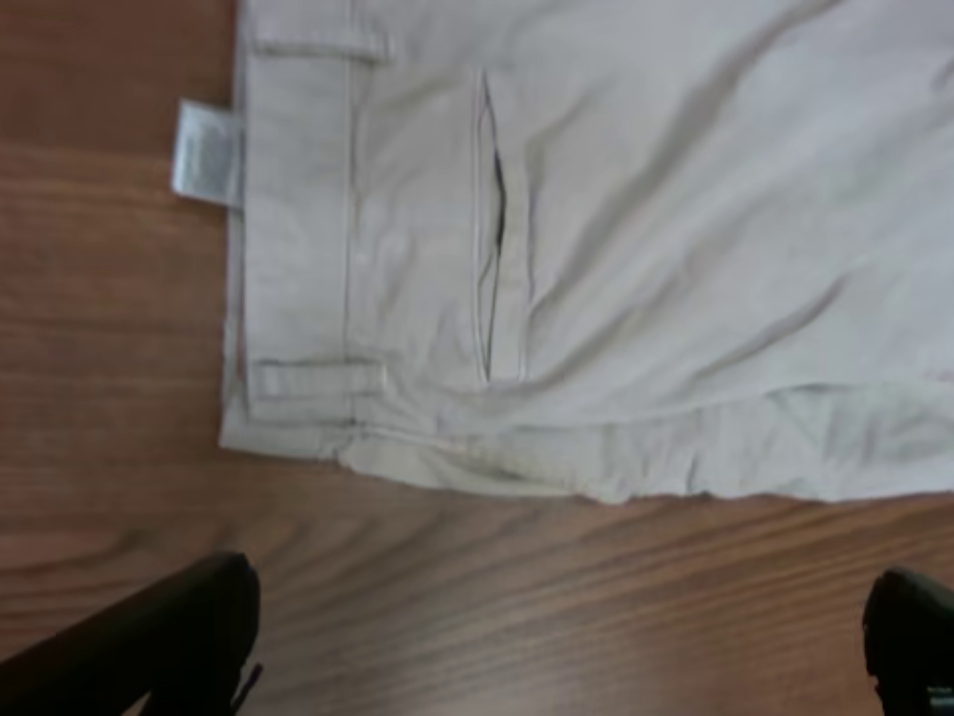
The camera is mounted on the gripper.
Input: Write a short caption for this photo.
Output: Pale garment between gripper fingers
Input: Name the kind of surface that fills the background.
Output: Brown wood-grain surface
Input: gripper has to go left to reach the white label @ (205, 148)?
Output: Yes
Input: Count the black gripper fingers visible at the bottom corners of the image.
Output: Two
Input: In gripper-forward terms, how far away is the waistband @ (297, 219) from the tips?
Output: 17.9 cm
